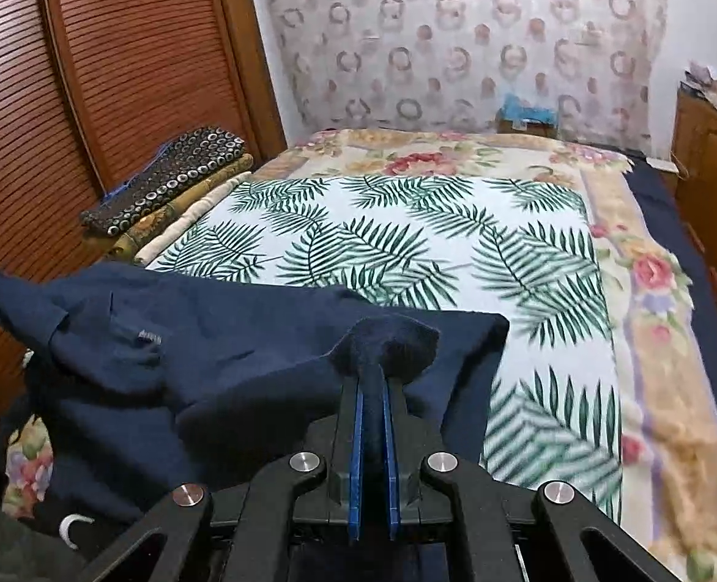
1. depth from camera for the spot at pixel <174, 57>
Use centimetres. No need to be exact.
102
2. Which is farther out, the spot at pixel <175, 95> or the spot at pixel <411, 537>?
spot at pixel <175, 95>
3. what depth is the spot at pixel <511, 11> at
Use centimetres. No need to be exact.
148
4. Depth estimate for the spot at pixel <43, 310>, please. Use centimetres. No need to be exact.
19
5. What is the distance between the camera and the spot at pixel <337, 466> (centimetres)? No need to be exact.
7
